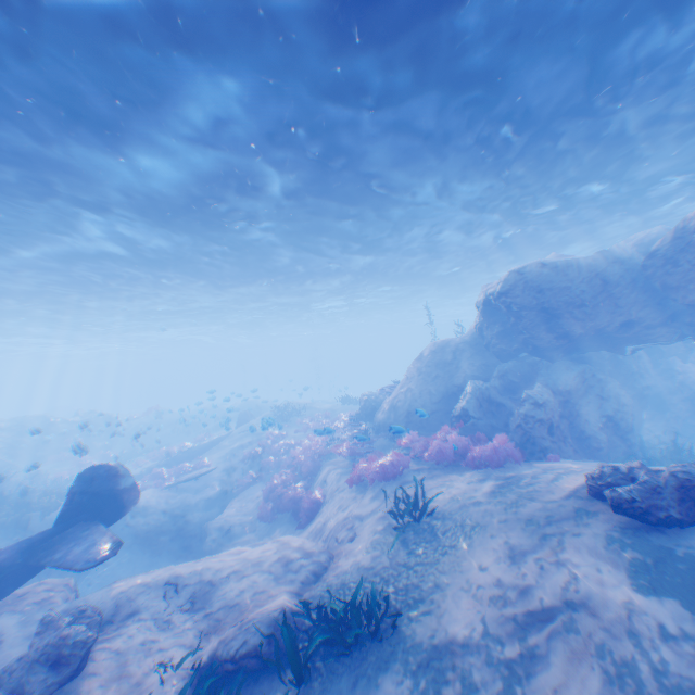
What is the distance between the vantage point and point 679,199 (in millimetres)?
19516

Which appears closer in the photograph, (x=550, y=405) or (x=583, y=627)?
(x=583, y=627)

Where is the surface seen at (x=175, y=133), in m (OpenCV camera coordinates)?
(-4.93, -6.14, 9.95)

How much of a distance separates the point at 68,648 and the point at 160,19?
1184cm

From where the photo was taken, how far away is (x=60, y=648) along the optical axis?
6.20 meters

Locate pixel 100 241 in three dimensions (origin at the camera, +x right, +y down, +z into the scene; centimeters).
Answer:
(-1179, -505, 1658)

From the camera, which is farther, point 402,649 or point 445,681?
point 402,649

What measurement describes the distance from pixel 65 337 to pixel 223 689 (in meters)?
49.4

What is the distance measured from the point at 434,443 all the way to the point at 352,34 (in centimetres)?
1142

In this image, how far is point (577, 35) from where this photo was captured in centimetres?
823

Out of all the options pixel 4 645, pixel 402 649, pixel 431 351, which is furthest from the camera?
pixel 431 351

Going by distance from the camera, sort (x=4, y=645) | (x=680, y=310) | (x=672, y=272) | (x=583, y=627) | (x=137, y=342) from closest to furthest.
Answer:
(x=583, y=627), (x=4, y=645), (x=672, y=272), (x=680, y=310), (x=137, y=342)

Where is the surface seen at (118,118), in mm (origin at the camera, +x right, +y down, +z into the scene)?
(-6054, -6054, 9203)

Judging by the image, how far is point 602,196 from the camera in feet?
58.5

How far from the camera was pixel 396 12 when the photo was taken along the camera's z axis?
721 cm

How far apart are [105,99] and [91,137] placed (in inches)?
69.0

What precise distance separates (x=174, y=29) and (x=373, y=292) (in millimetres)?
29792

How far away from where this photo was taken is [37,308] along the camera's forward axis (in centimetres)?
2762

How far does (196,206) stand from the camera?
563 inches

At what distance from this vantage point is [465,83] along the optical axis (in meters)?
9.31

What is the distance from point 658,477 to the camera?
6.54m

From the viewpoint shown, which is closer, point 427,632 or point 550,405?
point 427,632

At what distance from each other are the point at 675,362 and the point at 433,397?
12.9 metres
